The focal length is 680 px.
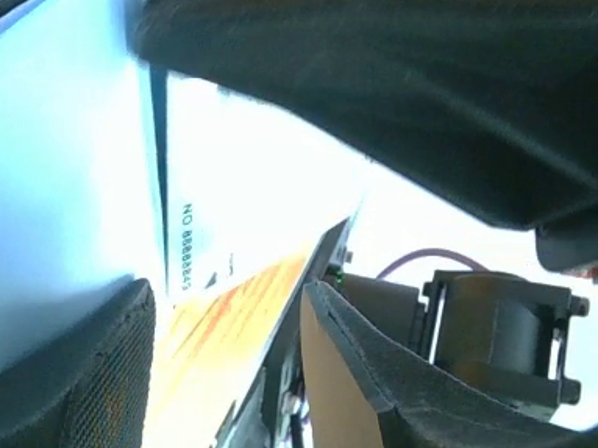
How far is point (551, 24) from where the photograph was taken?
0.08 m

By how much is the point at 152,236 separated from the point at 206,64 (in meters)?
0.04

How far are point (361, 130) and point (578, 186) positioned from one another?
0.04 m

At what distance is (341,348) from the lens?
0.345 feet

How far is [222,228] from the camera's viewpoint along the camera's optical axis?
163 millimetres

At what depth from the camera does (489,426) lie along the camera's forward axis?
7.6 cm

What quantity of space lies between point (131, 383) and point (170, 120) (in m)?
0.05

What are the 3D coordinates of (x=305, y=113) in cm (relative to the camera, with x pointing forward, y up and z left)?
(12.2, 2.0, -0.1)

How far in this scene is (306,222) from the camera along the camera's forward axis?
0.681ft

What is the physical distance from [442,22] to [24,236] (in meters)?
0.06

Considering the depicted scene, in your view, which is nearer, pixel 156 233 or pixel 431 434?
pixel 431 434

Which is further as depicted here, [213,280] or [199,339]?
[199,339]

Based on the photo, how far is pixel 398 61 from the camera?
0.336ft

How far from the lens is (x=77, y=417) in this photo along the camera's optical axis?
81mm

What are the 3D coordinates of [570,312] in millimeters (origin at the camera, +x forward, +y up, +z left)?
(376, -47, -143)

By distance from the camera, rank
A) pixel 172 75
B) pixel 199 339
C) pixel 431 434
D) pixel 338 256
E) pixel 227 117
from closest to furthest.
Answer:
pixel 431 434 → pixel 172 75 → pixel 227 117 → pixel 199 339 → pixel 338 256

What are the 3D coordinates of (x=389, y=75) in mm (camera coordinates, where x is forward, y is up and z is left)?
(106, 23, -14)

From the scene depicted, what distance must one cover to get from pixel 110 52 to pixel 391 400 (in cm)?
6.9

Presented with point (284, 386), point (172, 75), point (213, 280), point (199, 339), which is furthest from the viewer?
point (284, 386)

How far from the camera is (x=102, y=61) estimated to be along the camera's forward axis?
0.10 metres

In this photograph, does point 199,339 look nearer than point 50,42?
No

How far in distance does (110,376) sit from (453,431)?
5.4cm

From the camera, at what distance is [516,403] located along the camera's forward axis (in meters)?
0.36
